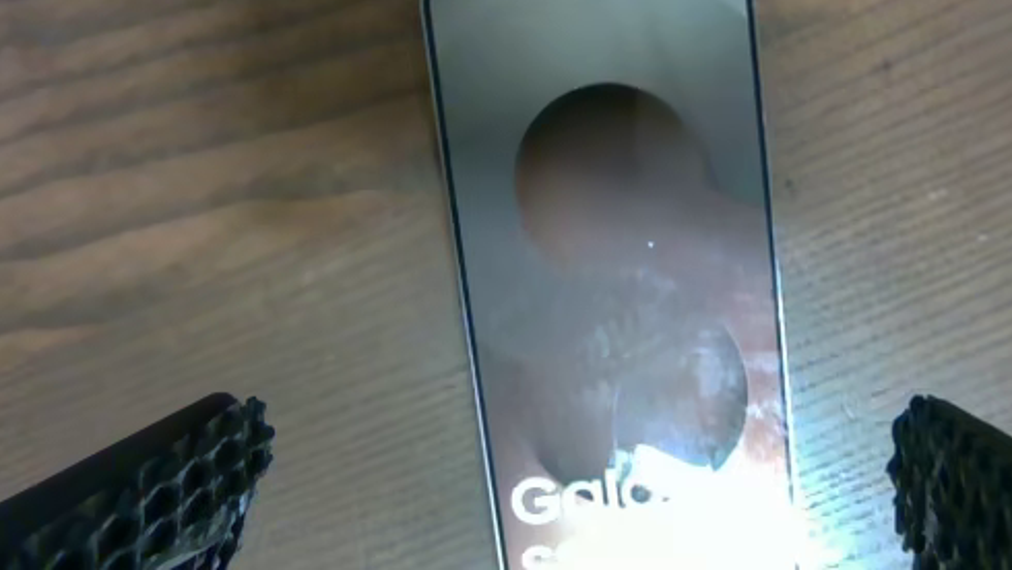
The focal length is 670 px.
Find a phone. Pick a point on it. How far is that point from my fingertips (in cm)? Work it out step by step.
Where the fingertips would meet: at (572, 437), depth ≈ 9.5 cm
Phone: at (595, 52), depth ≈ 15.6 cm
Forward = object depth − fingertip depth = 15.6 − 9.5 = 6.1 cm
Right of the fingertips ≈ 0.5 cm
Down from the fingertips ≈ -6.8 cm
Distance = √(forward² + right² + down²) = √(6.1² + 0.5² + (-6.8)²) = 9.1 cm
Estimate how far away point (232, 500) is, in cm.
9.4
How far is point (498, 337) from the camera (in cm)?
16.5
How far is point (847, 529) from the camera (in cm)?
18.0
